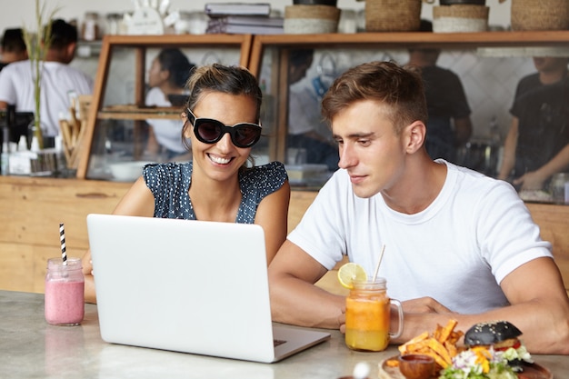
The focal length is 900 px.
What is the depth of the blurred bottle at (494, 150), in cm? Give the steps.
Endpoints: (496, 116), (491, 175)
Real span: about 24.1 cm
Span in pixels = sqrt((496 - 491)^2 + (175 - 116)^2) = 59 px
Distance from the camera = focal length * real span / span in pixels = 900 * 24.1 / 59 = 367.6 cm
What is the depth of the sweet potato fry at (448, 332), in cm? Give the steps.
Endpoints: (454, 320), (438, 341)
Real span: about 4.8 cm
Span in pixels = sqrt((454 - 438)^2 + (341 - 320)^2) = 26 px
Distance from the camera = focal length * real span / span in pixels = 900 * 4.8 / 26 = 166.2 cm
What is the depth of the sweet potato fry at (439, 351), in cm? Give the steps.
Endpoints: (430, 337), (447, 366)
Real span: about 5.8 cm
Span in pixels = sqrt((447 - 430)^2 + (366 - 337)^2) = 34 px
Distance from the camera = focal length * real span / span in pixels = 900 * 5.8 / 34 = 153.5 cm
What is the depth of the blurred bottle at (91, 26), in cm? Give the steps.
Endpoints: (90, 11), (90, 41)
Real span: about 21.1 cm
Span in pixels = 41 - 11 = 30 px
Distance from the camera = focal length * real span / span in pixels = 900 * 21.1 / 30 = 633.0 cm
